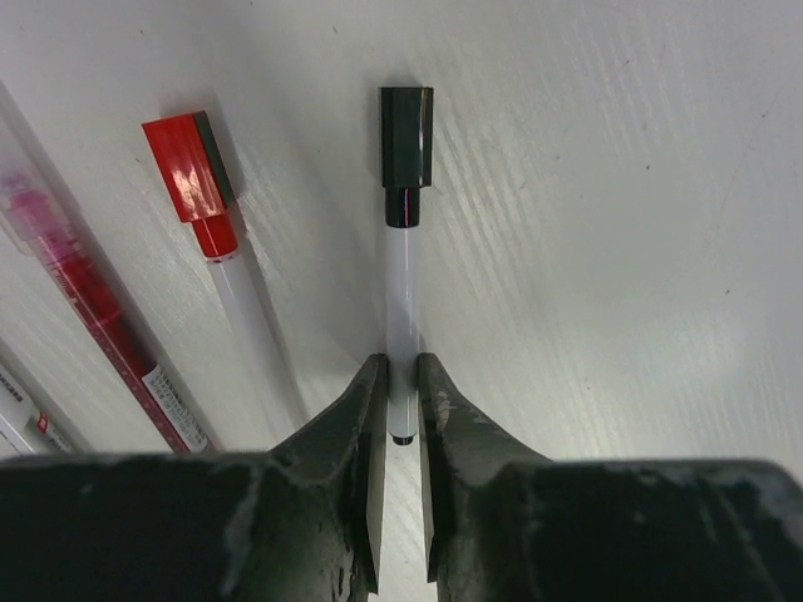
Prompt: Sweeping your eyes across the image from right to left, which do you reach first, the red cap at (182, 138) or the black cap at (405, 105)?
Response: the black cap

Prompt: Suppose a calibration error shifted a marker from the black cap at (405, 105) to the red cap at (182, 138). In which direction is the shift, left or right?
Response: left

